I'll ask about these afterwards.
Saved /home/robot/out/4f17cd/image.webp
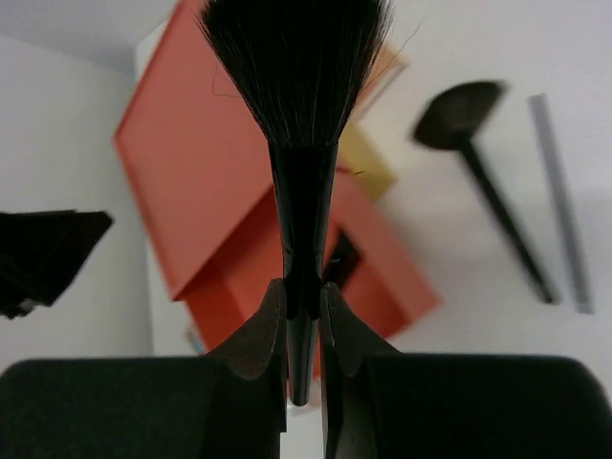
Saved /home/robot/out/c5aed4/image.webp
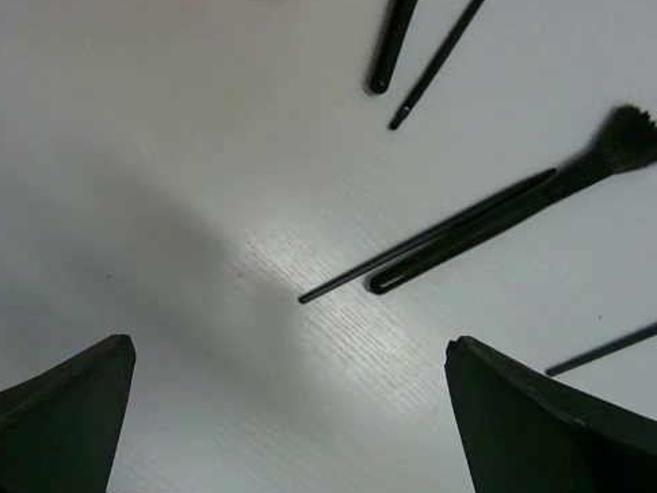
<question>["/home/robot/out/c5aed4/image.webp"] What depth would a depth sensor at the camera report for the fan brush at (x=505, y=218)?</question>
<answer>29.4 centimeters</answer>
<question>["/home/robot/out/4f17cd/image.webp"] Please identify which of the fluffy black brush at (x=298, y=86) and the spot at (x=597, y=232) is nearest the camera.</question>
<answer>The fluffy black brush at (x=298, y=86)</answer>
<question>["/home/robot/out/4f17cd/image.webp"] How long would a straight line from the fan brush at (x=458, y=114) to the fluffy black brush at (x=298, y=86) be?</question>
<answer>27.6 centimeters</answer>
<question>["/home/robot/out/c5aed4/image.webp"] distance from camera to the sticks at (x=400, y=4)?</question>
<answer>28.4 centimeters</answer>
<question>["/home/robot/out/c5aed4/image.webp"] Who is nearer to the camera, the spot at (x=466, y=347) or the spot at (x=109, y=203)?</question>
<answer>The spot at (x=466, y=347)</answer>
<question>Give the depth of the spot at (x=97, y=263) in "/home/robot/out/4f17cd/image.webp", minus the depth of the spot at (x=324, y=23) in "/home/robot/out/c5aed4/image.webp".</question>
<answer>40.3 centimeters</answer>
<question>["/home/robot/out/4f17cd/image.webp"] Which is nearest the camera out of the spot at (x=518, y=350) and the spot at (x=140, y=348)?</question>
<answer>The spot at (x=518, y=350)</answer>
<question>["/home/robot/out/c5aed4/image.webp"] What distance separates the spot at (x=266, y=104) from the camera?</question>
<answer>27.4 centimeters</answer>
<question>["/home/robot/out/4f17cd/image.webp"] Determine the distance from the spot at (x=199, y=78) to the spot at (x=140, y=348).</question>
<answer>59.5 centimeters</answer>
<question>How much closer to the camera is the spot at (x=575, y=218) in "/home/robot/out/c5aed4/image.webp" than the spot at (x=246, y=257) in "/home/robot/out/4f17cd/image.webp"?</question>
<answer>5.8 centimeters</answer>
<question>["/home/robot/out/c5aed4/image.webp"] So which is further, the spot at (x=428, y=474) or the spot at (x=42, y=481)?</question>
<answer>The spot at (x=428, y=474)</answer>
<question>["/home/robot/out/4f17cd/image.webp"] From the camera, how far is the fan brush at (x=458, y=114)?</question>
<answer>31.0 centimeters</answer>
